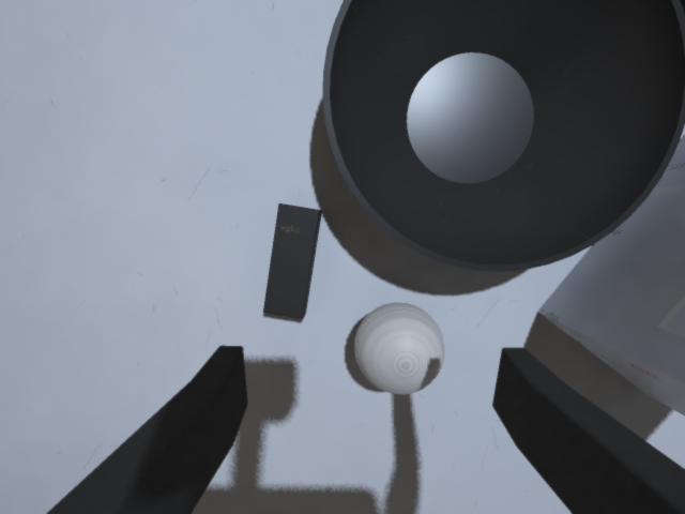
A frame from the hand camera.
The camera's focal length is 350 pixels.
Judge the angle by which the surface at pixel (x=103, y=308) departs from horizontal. Approx. 0 deg.
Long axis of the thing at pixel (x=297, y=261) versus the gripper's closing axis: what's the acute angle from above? Approx. 81 deg.
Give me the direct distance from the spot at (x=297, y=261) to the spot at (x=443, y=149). Approx. 9.2 cm.
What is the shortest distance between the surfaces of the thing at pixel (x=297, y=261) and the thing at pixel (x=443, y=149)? Approx. 2.9 cm.
